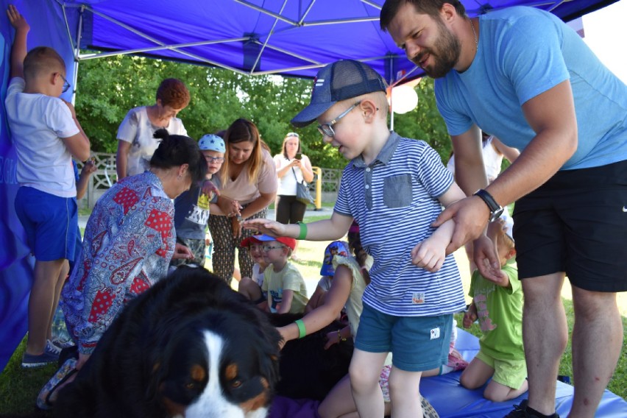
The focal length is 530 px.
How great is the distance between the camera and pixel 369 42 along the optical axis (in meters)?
6.80

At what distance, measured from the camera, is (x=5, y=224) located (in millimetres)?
3736

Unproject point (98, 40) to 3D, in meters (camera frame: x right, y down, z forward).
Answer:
(-2.81, -2.19, 6.86)

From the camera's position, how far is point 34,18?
4184mm

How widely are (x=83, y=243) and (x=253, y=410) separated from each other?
1.51 metres

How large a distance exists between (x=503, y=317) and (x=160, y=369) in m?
2.20

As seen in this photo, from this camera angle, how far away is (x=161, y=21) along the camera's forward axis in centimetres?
628

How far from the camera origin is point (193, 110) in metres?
21.2

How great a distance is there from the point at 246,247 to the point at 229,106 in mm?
18133

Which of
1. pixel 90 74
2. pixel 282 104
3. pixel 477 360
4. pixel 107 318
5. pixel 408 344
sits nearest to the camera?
pixel 408 344

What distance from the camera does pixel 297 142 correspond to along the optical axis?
972 centimetres

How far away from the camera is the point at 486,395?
3.14 m

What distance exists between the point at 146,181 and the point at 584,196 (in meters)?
2.17

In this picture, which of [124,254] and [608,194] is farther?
[124,254]

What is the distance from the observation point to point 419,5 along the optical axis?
2094mm

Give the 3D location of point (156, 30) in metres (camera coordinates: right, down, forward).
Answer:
(-1.98, -2.24, 6.61)

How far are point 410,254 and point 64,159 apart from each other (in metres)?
2.74

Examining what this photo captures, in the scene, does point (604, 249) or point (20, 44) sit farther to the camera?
point (20, 44)

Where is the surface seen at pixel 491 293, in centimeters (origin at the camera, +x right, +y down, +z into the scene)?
(114, 54, 337)

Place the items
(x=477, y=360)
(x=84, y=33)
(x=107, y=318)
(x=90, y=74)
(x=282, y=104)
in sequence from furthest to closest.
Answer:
(x=282, y=104) > (x=90, y=74) > (x=84, y=33) > (x=477, y=360) > (x=107, y=318)

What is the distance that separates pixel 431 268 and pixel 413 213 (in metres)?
0.41

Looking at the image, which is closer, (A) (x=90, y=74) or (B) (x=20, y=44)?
(B) (x=20, y=44)

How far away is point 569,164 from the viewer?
2.21 meters
